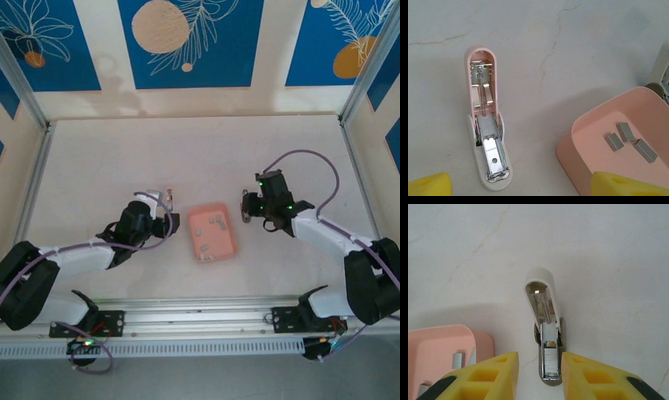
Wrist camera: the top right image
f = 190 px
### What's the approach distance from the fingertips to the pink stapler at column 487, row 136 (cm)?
6.0 centimetres.

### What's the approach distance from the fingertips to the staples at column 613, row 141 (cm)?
9.8 centimetres.

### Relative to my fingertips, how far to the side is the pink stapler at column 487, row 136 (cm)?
2.7 centimetres to the left.

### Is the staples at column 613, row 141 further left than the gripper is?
No.

